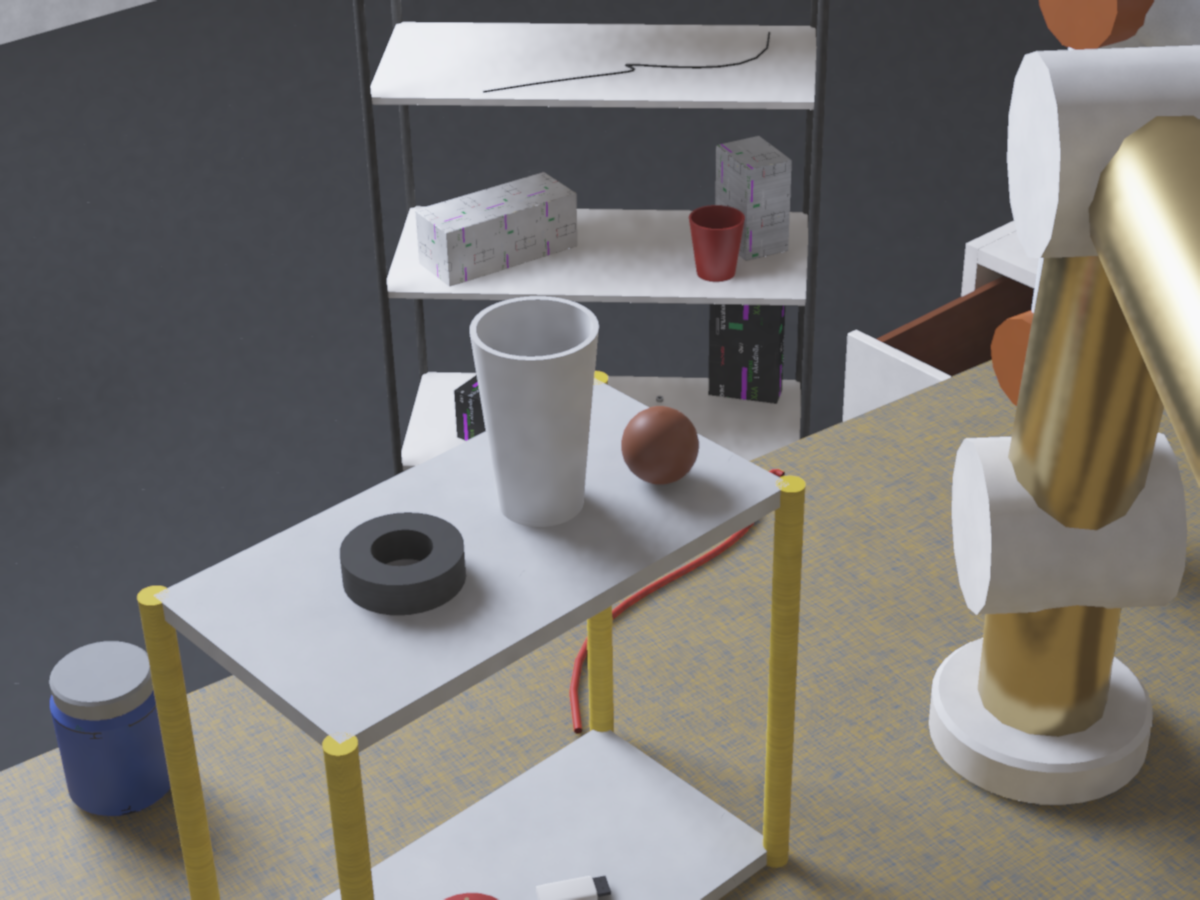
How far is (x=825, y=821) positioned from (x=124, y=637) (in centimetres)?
163.3

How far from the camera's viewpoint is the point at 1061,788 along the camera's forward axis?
4.209ft

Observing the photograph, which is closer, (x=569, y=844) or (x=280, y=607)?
(x=280, y=607)

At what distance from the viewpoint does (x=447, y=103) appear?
90.94 inches

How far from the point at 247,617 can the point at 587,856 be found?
1.091 ft

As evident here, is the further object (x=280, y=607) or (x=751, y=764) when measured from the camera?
(x=751, y=764)

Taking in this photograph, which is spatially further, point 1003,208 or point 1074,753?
point 1003,208

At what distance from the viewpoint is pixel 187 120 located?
4.160m

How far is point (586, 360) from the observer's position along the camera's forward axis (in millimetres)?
1027

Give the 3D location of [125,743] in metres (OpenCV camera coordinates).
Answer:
(-0.297, 0.184, 1.266)

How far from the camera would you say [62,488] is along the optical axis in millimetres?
3025

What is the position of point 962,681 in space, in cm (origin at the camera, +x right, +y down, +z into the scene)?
(24.1, 15.4, 134.6)

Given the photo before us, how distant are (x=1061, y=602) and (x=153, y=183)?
2975 millimetres

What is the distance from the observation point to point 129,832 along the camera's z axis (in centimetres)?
128.9

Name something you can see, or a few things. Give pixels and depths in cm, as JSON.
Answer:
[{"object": "cup", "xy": [537, 403], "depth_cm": 102.6}]

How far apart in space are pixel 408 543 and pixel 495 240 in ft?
4.746

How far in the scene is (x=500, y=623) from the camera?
1.007 m

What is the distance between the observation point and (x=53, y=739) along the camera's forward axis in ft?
8.358
